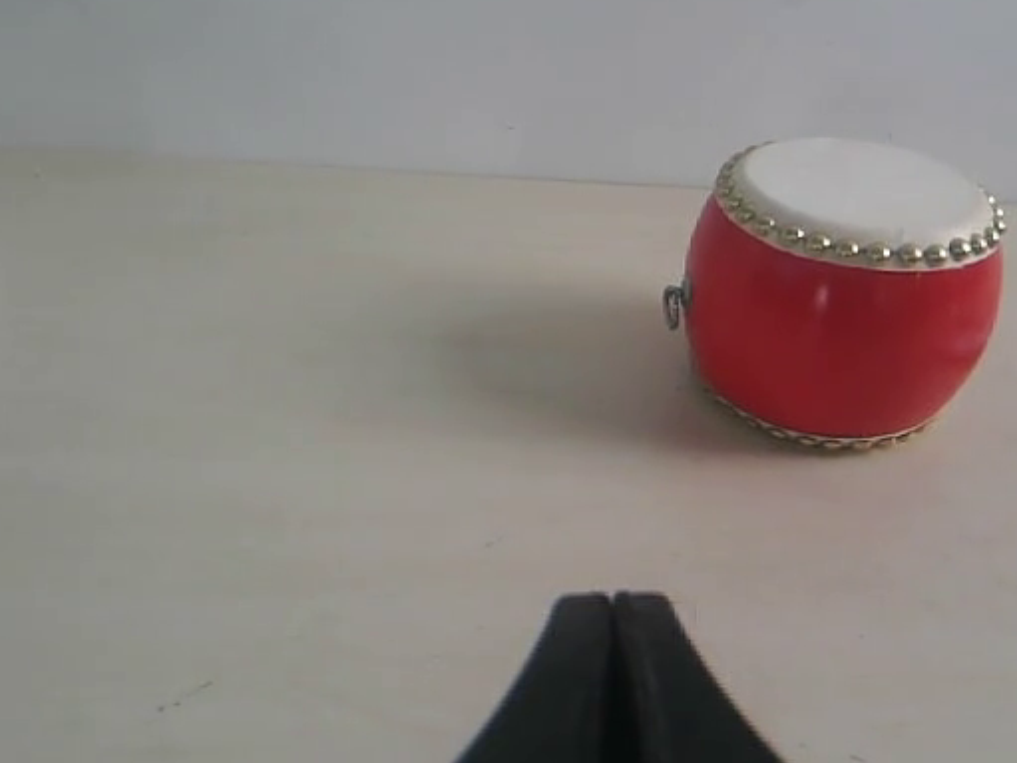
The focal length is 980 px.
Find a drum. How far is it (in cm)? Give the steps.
Location: (844, 299)
Opposite edges: (696, 226), (981, 354)
Size in the image = √((981 - 696)² + (354 - 226)²) = 312 px
True size ≈ 13.4 cm
Depth = focal length · true size / size in the image = 980 · 13.4 / 312 = 42.1 cm
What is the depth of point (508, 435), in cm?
43.2
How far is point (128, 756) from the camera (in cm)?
29.3
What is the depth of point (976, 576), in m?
0.380
